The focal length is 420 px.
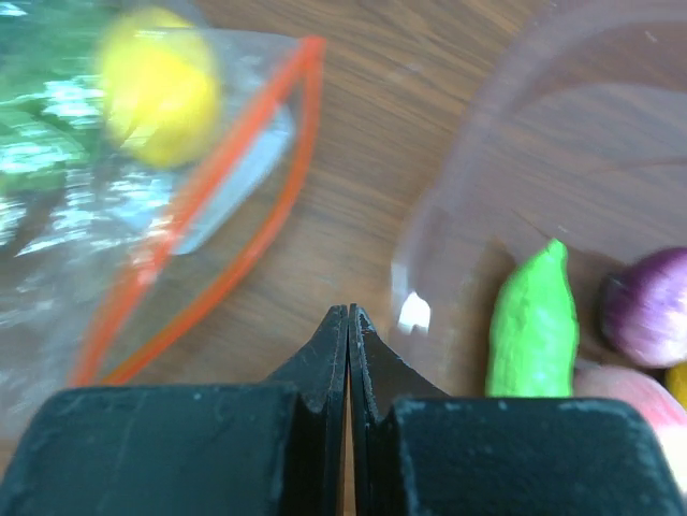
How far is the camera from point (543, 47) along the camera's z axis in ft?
1.06

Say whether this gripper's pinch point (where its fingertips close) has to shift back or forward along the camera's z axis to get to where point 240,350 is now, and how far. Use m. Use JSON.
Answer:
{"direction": "forward", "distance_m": 0.102}

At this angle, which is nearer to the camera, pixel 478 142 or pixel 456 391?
pixel 456 391

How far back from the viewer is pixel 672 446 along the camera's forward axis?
0.22 m

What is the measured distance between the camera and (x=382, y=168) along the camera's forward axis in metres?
0.28

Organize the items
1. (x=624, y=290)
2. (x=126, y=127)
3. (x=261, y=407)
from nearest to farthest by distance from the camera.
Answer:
(x=261, y=407), (x=126, y=127), (x=624, y=290)

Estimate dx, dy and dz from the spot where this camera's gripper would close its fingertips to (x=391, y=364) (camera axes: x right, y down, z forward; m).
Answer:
(0.010, 0.004, -0.057)

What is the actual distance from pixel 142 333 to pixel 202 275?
0.05 meters

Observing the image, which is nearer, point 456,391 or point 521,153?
point 456,391

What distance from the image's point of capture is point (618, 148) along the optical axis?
1.056 feet

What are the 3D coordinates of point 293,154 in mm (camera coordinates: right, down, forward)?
(-38, -72, 276)

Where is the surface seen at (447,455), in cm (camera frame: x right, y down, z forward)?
(0.7, 1.4, 3.0)

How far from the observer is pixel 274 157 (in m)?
0.27

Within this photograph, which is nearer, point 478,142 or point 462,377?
point 462,377

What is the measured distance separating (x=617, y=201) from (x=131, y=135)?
332 mm

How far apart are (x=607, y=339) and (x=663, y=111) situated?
0.20m

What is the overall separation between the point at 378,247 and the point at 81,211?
0.593 feet

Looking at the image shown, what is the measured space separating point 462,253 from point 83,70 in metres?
0.25

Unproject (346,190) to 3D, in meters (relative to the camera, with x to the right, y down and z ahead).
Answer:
(-0.004, -0.049, 0.278)

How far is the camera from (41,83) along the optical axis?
229 mm

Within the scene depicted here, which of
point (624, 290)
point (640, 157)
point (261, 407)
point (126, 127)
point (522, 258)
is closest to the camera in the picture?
point (261, 407)

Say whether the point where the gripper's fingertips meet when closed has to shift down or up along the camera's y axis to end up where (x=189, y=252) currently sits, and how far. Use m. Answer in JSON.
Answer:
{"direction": "up", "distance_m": 0.026}

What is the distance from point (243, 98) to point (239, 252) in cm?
10.1

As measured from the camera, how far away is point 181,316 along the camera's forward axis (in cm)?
24.8

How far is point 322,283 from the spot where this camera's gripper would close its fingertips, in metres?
0.12

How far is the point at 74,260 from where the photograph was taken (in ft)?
0.80

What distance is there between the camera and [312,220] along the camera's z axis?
0.27 meters
